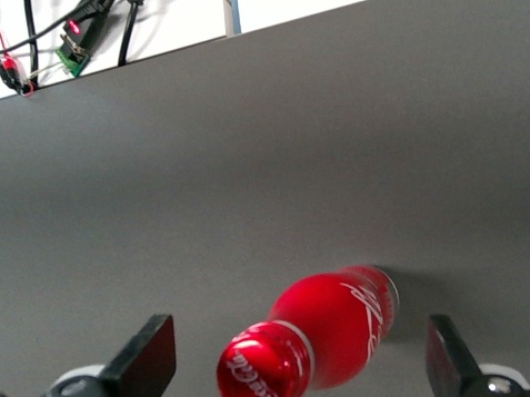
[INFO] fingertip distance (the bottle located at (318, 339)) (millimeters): 10
